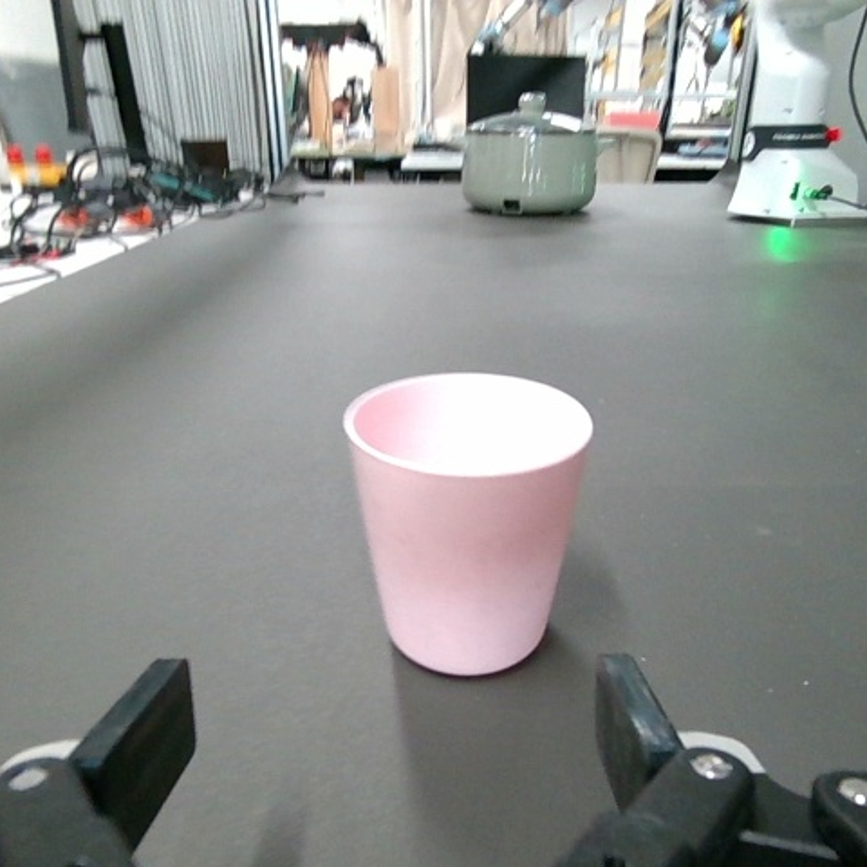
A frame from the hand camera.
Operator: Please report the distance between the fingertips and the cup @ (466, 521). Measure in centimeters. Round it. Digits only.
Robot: 5
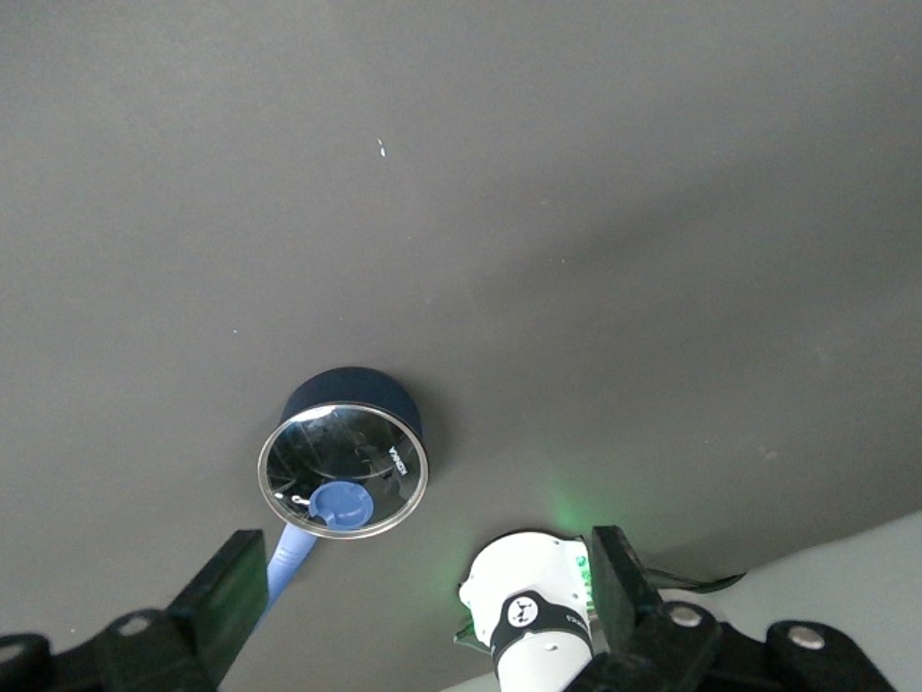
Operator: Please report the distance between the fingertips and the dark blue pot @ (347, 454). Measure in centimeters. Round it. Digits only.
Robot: 41
